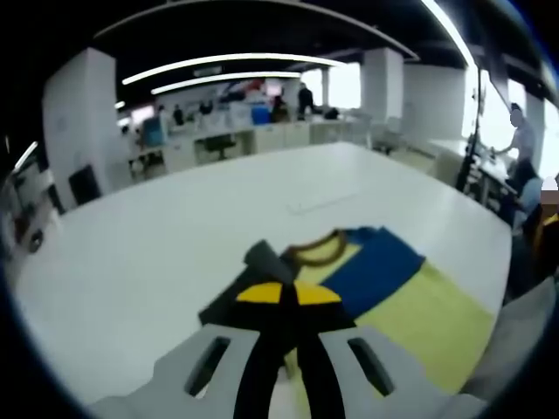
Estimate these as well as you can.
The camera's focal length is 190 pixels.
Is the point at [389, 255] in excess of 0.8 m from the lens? no
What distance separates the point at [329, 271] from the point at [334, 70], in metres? roughly 6.463 m
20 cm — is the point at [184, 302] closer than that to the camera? no
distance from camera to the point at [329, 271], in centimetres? roughly 32.5 cm
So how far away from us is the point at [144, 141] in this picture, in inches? roughly 67.3 in
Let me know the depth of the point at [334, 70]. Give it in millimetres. roughly 4748 mm
